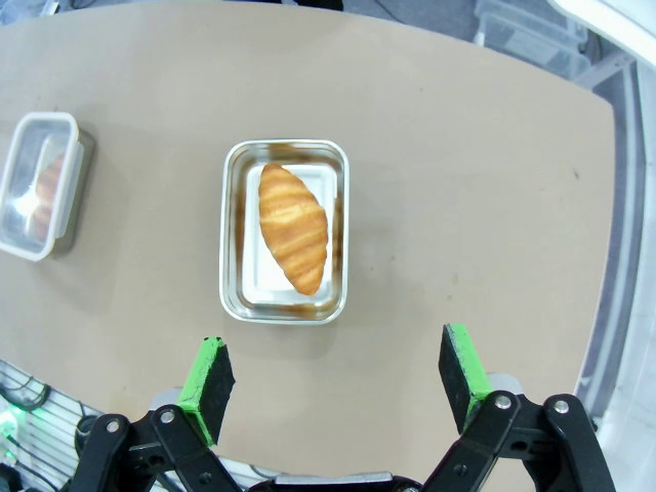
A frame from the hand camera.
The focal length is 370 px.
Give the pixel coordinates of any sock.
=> not visible
Please tell me the depth of the croissant @ (293, 227) as seen from the camera. (in centimetres)
=> 36.6
which of the spot at (424, 17) and the spot at (425, 434) does the camera see from farther away
=> spot at (424, 17)
